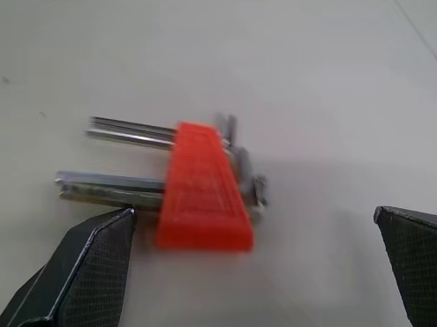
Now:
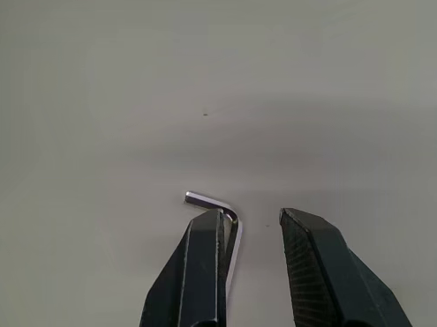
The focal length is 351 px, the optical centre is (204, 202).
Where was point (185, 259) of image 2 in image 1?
on the gripper
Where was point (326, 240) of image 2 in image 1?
on the gripper
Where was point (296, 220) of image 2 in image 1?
on the gripper
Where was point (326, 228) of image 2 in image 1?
on the gripper
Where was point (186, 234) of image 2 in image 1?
on the gripper
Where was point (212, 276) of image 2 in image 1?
on the gripper
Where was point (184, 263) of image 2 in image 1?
on the gripper
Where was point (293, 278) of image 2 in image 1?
on the gripper
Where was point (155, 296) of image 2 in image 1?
on the gripper
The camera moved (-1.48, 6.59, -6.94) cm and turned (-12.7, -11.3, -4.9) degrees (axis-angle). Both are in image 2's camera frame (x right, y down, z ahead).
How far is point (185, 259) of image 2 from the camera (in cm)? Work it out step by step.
In image 1: it moves with the camera, so can't triangulate
Depth ≈ 7.1 cm
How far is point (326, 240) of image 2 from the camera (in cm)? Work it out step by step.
In image 1: it moves with the camera, so can't triangulate
Depth ≈ 7.3 cm
